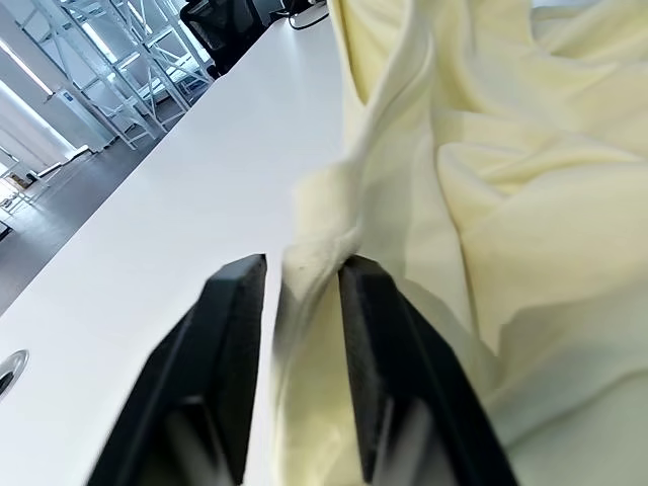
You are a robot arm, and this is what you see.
* **distance camera to pixel (246, 421) (centimetres):** 7.2
* **extra depth of pixel (356, 23) over pixel (307, 454) (centimetres):** 8.2
* **viewer distance to pixel (622, 97) (centimetres):** 15.4
* **shallower of pixel (635, 216) and pixel (497, 120):** pixel (635, 216)
* **pixel (611, 98) ↔ pixel (307, 454) distance (centimetres):** 22.0
